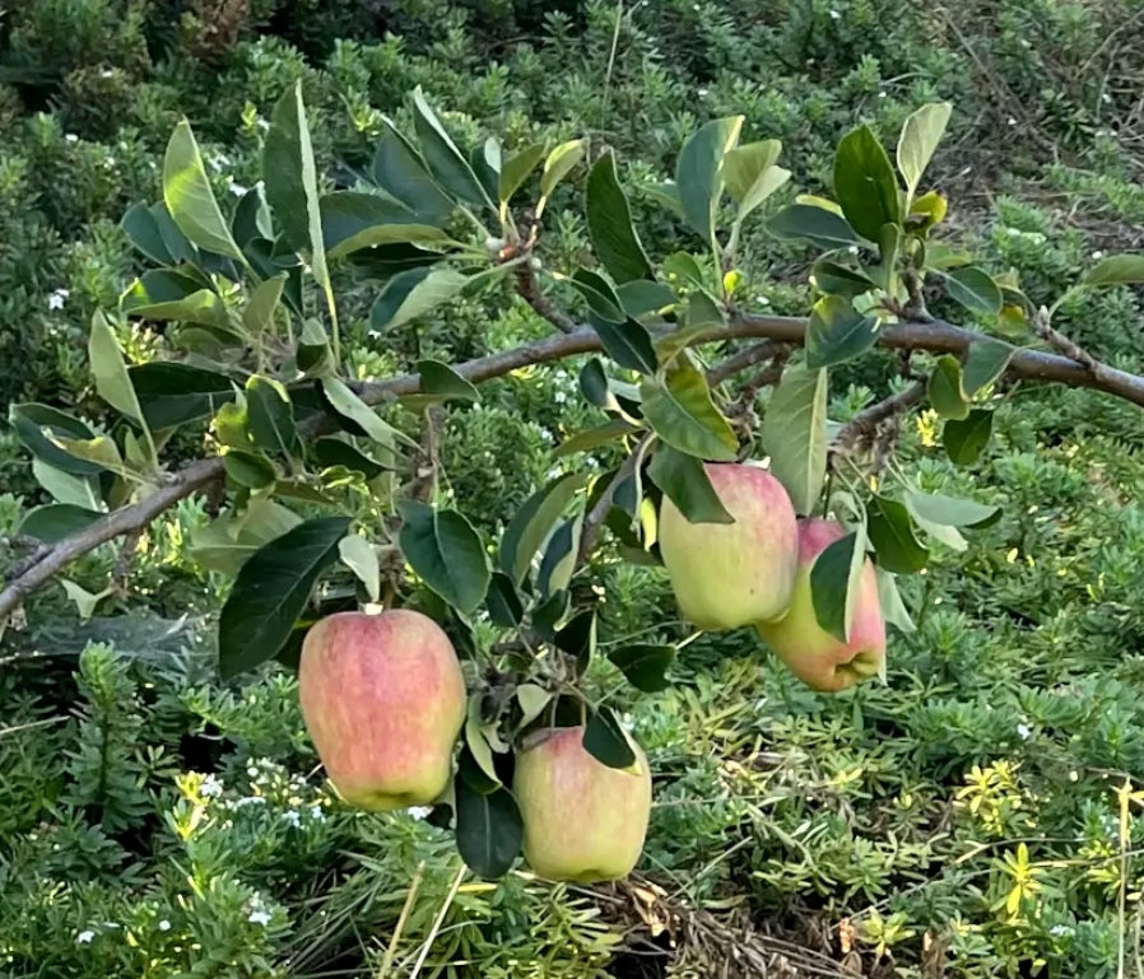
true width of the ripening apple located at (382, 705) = 3 in
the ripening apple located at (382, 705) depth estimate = 38 in
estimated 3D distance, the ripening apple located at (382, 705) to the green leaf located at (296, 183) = 9 in
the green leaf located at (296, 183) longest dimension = 4 in
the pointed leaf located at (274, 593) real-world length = 3 in
